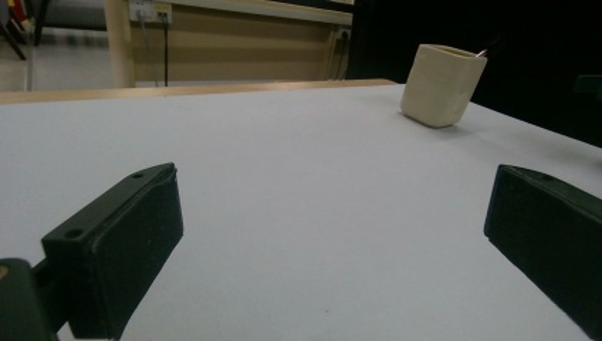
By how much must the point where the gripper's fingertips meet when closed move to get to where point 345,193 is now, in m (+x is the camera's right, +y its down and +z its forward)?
(0.030, 0.013, 0.163)

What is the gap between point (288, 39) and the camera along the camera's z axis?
1821mm

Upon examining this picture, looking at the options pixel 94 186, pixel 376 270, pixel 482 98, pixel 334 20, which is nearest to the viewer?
pixel 376 270

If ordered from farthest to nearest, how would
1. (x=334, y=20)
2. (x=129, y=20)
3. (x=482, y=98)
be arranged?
(x=334, y=20), (x=129, y=20), (x=482, y=98)

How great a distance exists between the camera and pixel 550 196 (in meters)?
0.070

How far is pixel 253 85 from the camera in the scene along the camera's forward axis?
1.874ft

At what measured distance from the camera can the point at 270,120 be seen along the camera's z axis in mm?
392

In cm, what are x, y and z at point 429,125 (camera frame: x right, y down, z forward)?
(19.7, -6.9, 47.3)

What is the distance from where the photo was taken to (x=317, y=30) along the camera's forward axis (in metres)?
1.899

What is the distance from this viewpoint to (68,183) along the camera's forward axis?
8.84 inches

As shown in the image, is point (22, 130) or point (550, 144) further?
point (550, 144)

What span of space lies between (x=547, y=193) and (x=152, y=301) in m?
0.174

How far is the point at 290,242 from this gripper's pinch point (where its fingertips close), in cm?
11.0

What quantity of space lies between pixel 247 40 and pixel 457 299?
5.680ft

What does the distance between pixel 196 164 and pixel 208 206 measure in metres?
0.062

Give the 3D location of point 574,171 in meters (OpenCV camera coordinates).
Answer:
(0.373, 0.001, 0.417)

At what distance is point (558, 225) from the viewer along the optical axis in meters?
0.068

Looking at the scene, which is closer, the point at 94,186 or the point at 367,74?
the point at 94,186

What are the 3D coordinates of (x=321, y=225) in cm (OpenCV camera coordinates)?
(1.5, 4.1, 23.5)

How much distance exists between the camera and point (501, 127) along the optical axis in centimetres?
53.4

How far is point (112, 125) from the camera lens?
0.309 metres

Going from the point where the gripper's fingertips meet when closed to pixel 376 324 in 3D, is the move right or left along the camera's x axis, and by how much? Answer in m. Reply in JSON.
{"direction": "right", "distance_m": 0.032}

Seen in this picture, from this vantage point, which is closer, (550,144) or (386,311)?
(386,311)

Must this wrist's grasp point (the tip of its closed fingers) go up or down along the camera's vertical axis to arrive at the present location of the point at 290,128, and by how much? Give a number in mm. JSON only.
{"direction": "up", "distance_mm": 59}

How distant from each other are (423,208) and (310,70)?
1.896 m

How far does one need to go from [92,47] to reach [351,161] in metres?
3.653

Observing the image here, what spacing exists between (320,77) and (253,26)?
61.9cm
